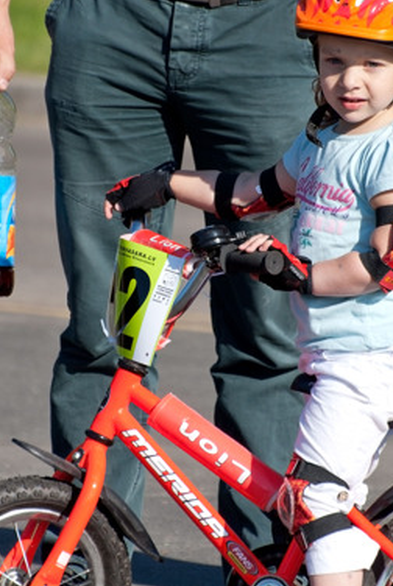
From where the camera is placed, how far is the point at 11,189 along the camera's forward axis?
791 cm

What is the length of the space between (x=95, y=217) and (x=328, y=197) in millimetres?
1039

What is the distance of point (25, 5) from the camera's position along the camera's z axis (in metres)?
29.4

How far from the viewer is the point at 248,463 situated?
7775mm

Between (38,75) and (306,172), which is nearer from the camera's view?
(306,172)

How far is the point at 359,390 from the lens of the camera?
7.45 metres

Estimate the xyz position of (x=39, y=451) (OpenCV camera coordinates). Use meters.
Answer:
(-0.31, 0.31, 7.46)

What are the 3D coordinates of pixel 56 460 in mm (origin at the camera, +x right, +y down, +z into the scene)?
(-276, 332, 7511)

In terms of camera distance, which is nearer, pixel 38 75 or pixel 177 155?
pixel 177 155

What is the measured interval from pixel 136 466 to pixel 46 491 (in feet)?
2.97

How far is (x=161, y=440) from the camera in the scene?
12480 millimetres

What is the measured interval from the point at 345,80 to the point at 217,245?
44cm

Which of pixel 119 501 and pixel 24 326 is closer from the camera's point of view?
pixel 119 501

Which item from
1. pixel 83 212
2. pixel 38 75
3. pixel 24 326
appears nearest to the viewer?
pixel 83 212

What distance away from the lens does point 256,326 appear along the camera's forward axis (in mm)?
8422

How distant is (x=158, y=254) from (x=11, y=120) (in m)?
1.77

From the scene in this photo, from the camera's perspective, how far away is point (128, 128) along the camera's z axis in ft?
27.4

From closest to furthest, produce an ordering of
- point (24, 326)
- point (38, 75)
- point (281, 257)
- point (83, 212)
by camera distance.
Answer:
point (281, 257) → point (83, 212) → point (24, 326) → point (38, 75)

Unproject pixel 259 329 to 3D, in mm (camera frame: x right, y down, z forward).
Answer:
(140, 81, 8430)

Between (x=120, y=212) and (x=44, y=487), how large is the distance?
58 centimetres

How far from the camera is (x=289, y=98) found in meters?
8.31

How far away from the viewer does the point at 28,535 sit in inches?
303

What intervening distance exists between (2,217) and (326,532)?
1.02 meters
